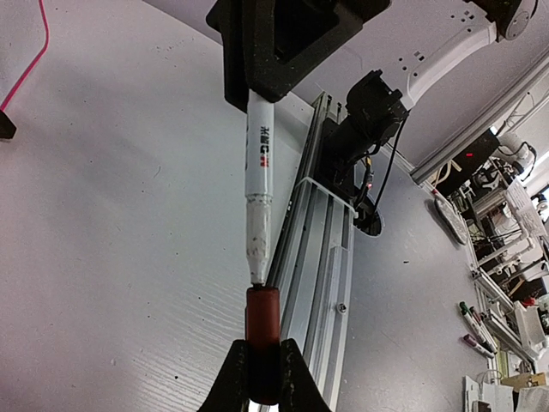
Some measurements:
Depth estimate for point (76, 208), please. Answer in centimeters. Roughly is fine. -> Looks like 21 cm.
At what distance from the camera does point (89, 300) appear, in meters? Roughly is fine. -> It's roughly 0.18 m from the lens.
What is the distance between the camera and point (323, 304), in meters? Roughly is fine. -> The camera is 0.29 m from point (323, 304).
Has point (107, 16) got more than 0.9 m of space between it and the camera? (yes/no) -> no
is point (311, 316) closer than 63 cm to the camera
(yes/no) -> yes
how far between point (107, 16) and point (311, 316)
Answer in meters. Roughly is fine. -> Approximately 0.57 m.
